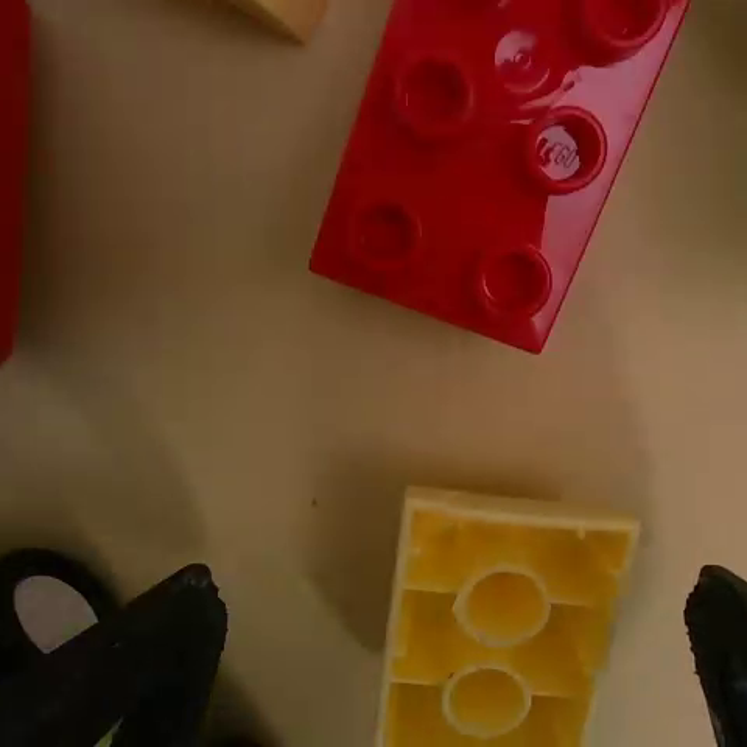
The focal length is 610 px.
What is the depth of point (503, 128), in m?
0.073
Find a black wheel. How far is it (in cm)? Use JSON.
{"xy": [50, 609], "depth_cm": 9.2}
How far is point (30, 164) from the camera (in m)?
0.089
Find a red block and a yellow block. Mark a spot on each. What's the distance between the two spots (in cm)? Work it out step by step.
Red block: pixel (498, 147), depth ≈ 7.4 cm
Yellow block: pixel (498, 624), depth ≈ 8.9 cm
Offset in the image plane ≈ 6.4 cm
Depth offset = 8.9 − 7.4 = 1.5 cm
Total distance = √(offset in the image plane² + depth offset²) = √(6.4² + 1.5²) = 6.6 cm
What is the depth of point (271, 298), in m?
0.096
